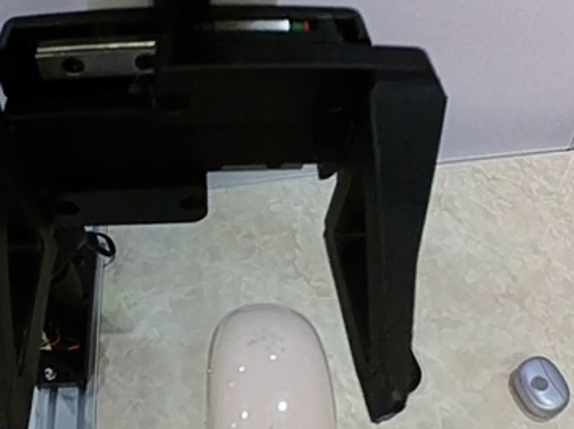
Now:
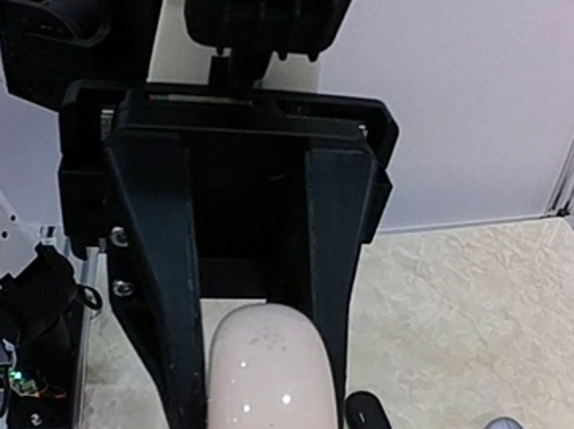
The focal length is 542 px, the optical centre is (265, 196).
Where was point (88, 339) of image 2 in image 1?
[101, 288]
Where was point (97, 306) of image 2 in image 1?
[110, 253]
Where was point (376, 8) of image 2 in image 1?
out of view
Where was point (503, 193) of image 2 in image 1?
[528, 124]
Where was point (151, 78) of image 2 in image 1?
moved
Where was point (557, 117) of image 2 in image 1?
out of view
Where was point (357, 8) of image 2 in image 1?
out of view
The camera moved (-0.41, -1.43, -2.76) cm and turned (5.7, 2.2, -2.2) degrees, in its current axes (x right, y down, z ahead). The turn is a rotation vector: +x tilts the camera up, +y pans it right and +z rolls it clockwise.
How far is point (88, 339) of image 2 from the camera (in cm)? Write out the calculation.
In image 1: (101, 288)
Lens distortion: too large to triangulate
Estimated depth: about 57.6 cm
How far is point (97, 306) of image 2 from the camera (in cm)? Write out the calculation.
In image 1: (110, 253)
Lens distortion: too large to triangulate
Estimated depth: about 60.3 cm
